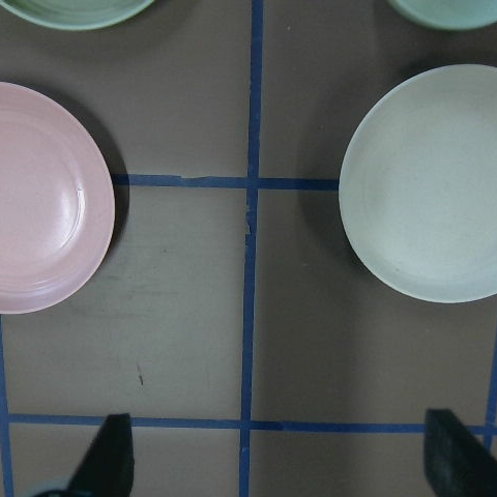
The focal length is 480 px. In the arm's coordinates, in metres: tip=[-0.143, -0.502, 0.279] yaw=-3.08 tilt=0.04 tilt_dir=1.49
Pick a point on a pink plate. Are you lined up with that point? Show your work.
Pink plate: pixel (5, 197)
Going straight down, the gripper lands at: (255, 262)
Error right in the image ≈ -0.227 m
Error up in the image ≈ 0.067 m
Image right, in the arm's axes = (cos(yaw), sin(yaw)) = (cos(-3.08), sin(-3.08)) = (-0.998, -0.062)
Image up, in the arm's axes = (-sin(yaw), cos(yaw)) = (0.062, -0.998)
Move = error right × image right + error up × image up = -0.227 × (-0.998, -0.062) + 0.067 × (0.062, -0.998) = (0.231, -0.053) m
Target = tip + move = (-0.143, -0.502) + (0.231, -0.053) = (0.088, -0.555) m
Length of the move = √(0.231² + (-0.053)²) = 0.237 m
Lined up (within 0.02 m)? 0.237 ≥ 0.02, so no
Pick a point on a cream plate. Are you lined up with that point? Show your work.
Cream plate: pixel (452, 181)
Going straight down, the gripper lands at: (255, 262)
Error right in the image ≈ 0.176 m
Error up in the image ≈ 0.071 m
Image right, in the arm's axes = (cos(yaw), sin(yaw)) = (cos(-3.08), sin(-3.08)) = (-0.998, -0.062)
Image up, in the arm's axes = (-sin(yaw), cos(yaw)) = (0.062, -0.998)
Move = error right × image right + error up × image up = 0.176 × (-0.998, -0.062) + 0.071 × (0.062, -0.998) = (-0.171, -0.082) m
Target = tip + move = (-0.143, -0.502) + (-0.171, -0.082) = (-0.314, -0.584) m
Length of the move = √((-0.171)² + (-0.082)²) = 0.190 m
Lined up (within 0.02 m)? 0.190 ≥ 0.02, so no
